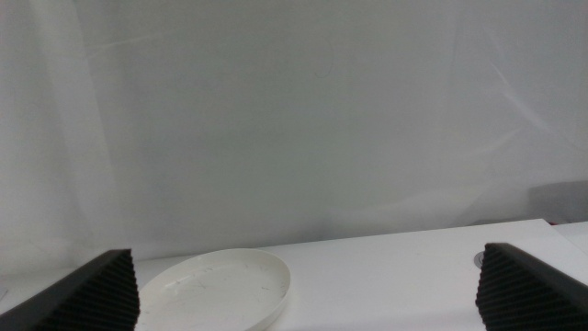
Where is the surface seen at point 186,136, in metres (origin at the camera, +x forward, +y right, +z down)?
(0.573, -0.139, -0.043)

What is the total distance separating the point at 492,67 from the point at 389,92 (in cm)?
14.3

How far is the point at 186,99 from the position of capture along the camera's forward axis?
55.9 centimetres

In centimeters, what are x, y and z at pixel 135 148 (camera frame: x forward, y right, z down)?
(57.4, -21.0, -2.7)

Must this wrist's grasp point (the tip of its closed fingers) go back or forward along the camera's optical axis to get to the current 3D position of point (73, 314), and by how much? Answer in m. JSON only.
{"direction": "back", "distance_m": 0.029}

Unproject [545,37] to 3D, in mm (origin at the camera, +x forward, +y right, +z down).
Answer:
(553, 342, -173)

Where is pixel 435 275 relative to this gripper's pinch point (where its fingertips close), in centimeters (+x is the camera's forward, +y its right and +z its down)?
(36.6, 16.4, 9.3)

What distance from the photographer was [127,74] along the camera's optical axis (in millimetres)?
547

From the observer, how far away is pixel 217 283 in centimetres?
52.2

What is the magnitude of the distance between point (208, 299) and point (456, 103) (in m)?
0.414

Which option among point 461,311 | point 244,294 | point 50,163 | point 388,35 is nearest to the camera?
point 461,311

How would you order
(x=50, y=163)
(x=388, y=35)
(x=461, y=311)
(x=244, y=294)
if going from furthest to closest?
(x=50, y=163) > (x=388, y=35) > (x=244, y=294) > (x=461, y=311)

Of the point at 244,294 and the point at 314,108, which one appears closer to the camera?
the point at 244,294

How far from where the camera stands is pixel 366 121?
1.878 feet

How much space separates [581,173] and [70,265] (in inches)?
30.36

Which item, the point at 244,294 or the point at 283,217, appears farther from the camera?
the point at 283,217

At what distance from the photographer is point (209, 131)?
0.572m

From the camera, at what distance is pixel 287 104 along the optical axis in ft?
1.844

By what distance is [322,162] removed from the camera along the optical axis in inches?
23.15

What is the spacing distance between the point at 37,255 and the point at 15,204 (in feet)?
0.271

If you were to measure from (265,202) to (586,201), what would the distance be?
19.06 inches

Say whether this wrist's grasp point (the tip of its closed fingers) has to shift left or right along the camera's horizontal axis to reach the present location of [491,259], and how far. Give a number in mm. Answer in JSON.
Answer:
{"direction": "right", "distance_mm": 47}

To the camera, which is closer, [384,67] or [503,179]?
[384,67]

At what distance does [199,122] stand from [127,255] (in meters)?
0.467

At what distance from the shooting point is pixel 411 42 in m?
0.542

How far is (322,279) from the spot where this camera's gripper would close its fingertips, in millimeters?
401

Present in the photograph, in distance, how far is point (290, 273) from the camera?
1.599 ft
